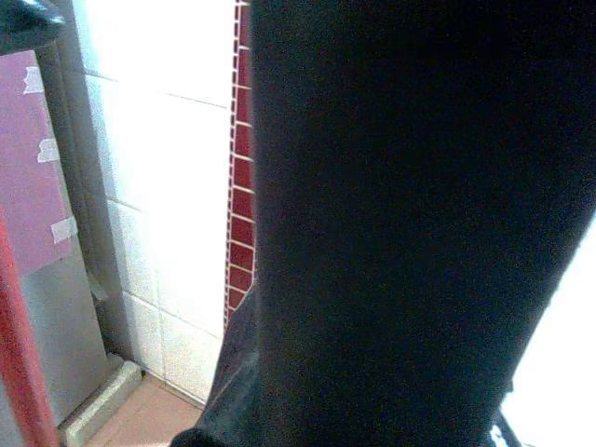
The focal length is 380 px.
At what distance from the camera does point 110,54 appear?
~61.3 cm
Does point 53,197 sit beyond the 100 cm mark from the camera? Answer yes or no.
no
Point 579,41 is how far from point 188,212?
~63.1 cm
